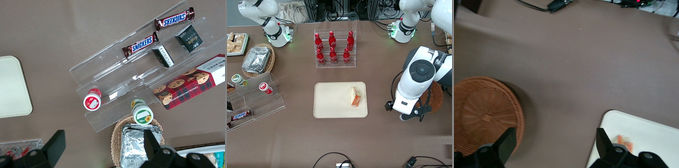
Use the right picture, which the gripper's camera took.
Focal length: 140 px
I need the approach-axis distance from the fingertips to the basket at column 484, row 112. Answer in cm. Tell me briefly.
=> About 30.3 centimetres.
Sideways adjustment for the basket at column 484, row 112 (cm)? Tell me briefly.
=> Maybe 27.9 centimetres to the left.
